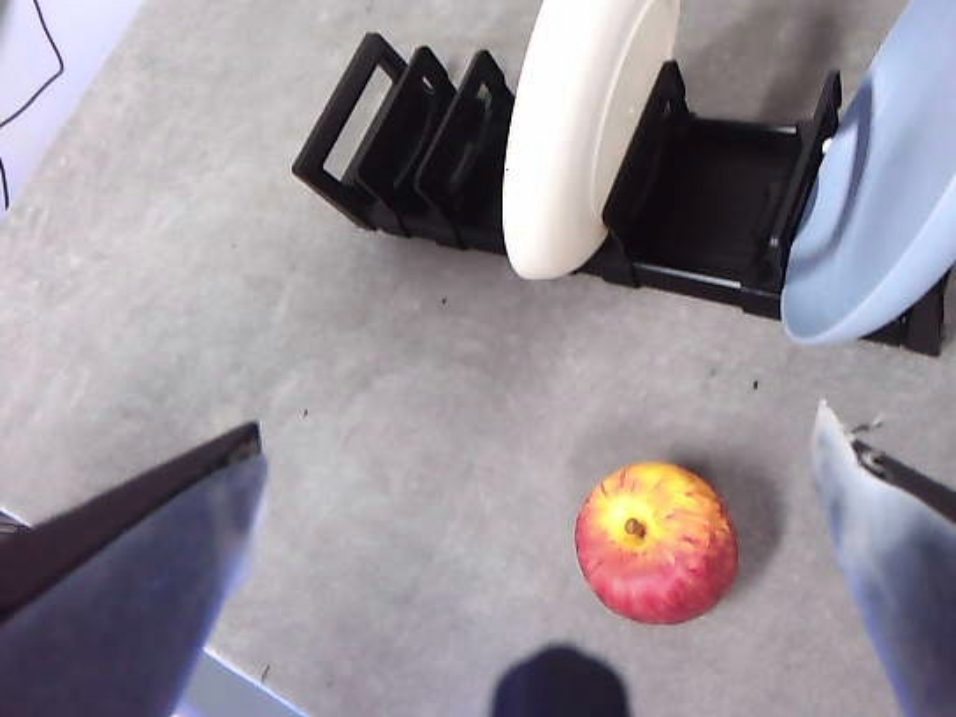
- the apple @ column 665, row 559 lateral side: right
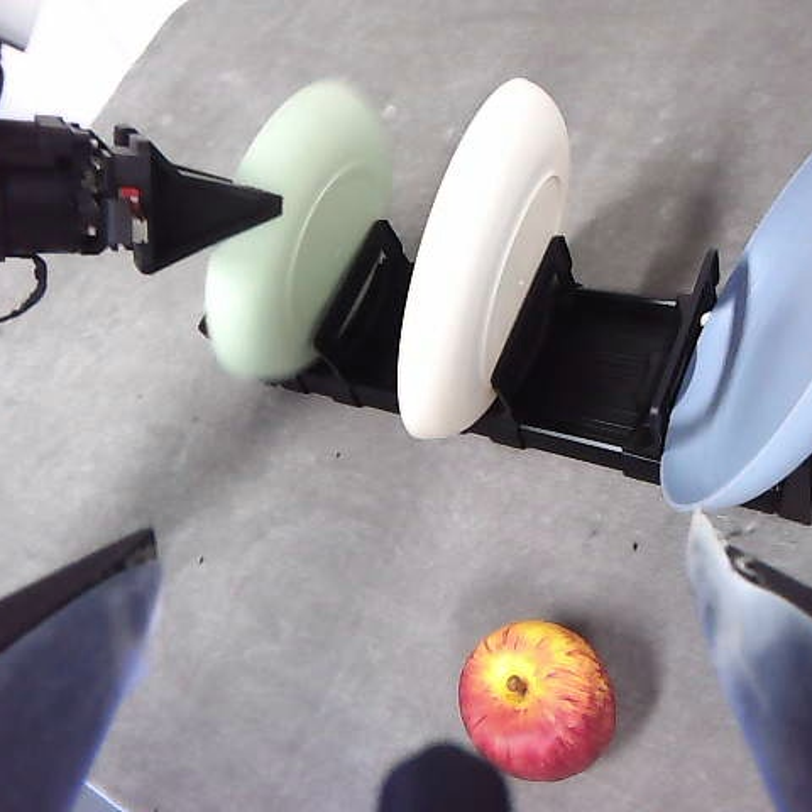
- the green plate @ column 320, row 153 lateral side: left
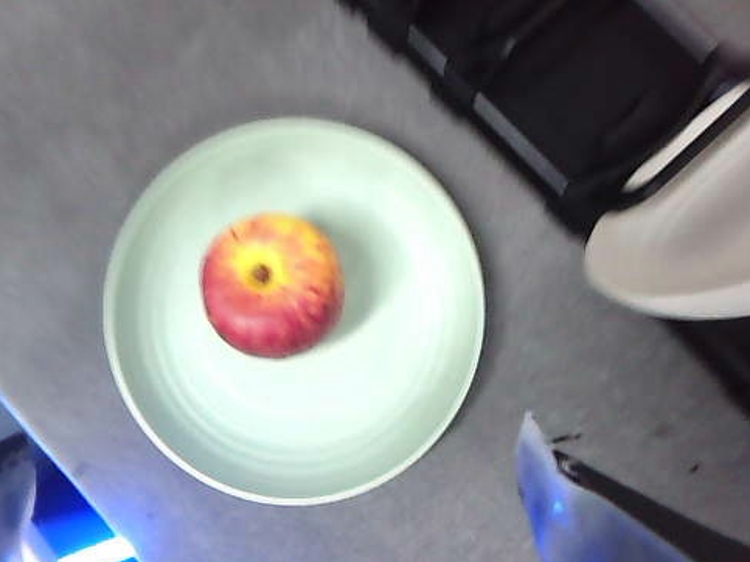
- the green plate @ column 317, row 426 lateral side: right
